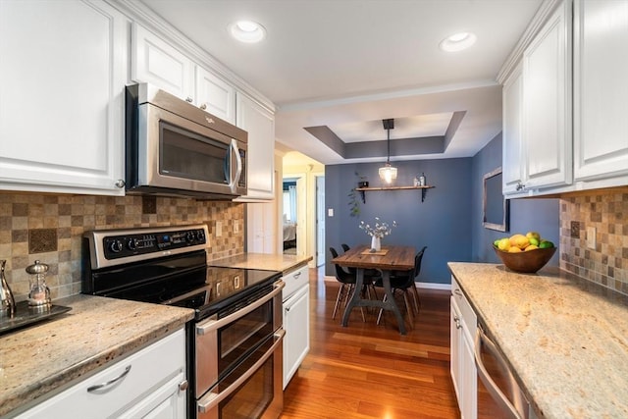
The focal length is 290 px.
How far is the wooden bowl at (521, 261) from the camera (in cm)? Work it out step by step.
Edges: (494, 251), (556, 249)
Actual size ≈ 34.9 cm
Apparent size = √((556 - 494)² + (251 - 249)²) = 62 px
Depth = focal length · actual size / apparent size = 290 · 34.9 / 62 = 163.2 cm
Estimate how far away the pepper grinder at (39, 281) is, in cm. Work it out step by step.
Edges: (36, 260), (40, 308)
Actual size ≈ 17.1 cm
Apparent size = √((40 - 36)² + (308 - 260)²) = 48 px
Depth = focal length · actual size / apparent size = 290 · 17.1 / 48 = 103.3 cm
